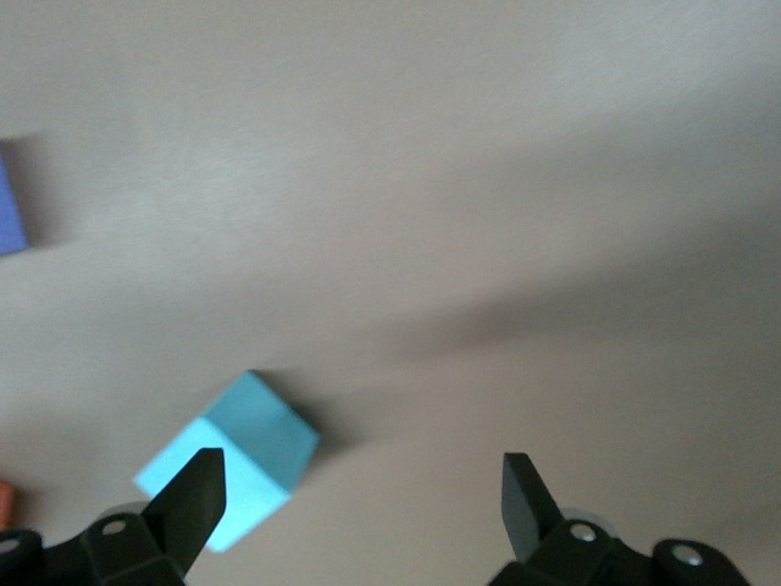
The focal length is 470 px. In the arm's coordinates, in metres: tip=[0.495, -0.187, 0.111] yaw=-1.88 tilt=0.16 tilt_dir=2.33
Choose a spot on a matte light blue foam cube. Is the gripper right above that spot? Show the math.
Matte light blue foam cube: at (266, 442)
Going straight down, the gripper lands at: (392, 358)
Offset right in the image ≈ -0.066 m
Offset up in the image ≈ -0.035 m
Image right, in the arm's axes = (cos(yaw), sin(yaw)) = (cos(-1.88), sin(-1.88)) = (-0.304, -0.953)
Image up, in the arm's axes = (-sin(yaw), cos(yaw)) = (0.953, -0.304)
Move = offset right × image right + offset up × image up = -0.066 × (-0.304, -0.953) + (-0.035) × (0.953, -0.304) = (-0.013, 0.074) m
Target = tip + move = (0.495, -0.187) + (-0.013, 0.074) = (0.482, -0.113) m
Distance to move = √((-0.013)² + 0.074²) = 0.075 m
Lined up (within 0.02 m)? 0.075 ≥ 0.02, so no
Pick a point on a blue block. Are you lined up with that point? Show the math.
Blue block: at (12, 231)
Going straight down, the gripper lands at: (392, 358)
Offset right in the image ≈ -0.218 m
Offset up in the image ≈ 0.077 m
Image right, in the arm's axes = (cos(yaw), sin(yaw)) = (cos(-1.88), sin(-1.88)) = (-0.304, -0.953)
Image up, in the arm's axes = (-sin(yaw), cos(yaw)) = (0.953, -0.304)
Move = offset right × image right + offset up × image up = -0.218 × (-0.304, -0.953) + 0.077 × (0.953, -0.304) = (0.140, 0.184) m
Target = tip + move = (0.495, -0.187) + (0.140, 0.184) = (0.635, -0.003) m
Distance to move = √(0.140² + 0.184²) = 0.231 m
Lined up (within 0.02 m)? 0.231 ≥ 0.02, so no
